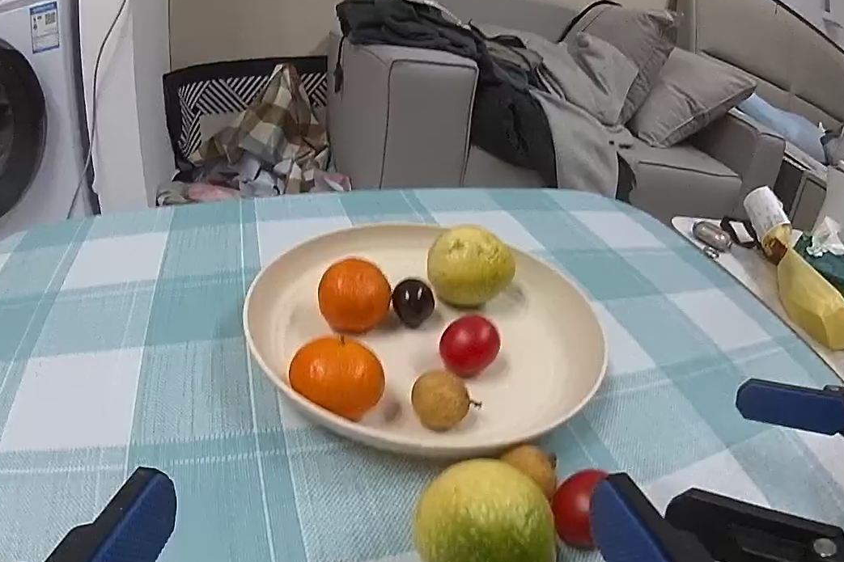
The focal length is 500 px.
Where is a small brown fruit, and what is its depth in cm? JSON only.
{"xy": [440, 399], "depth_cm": 26.7}
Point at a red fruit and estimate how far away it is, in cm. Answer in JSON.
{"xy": [469, 344], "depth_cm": 29.5}
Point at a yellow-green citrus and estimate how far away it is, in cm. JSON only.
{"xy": [469, 265], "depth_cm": 34.1}
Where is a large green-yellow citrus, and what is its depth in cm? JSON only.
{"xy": [484, 530], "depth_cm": 17.6}
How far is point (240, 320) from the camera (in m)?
0.352
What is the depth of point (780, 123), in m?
1.591
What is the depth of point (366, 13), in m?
1.109
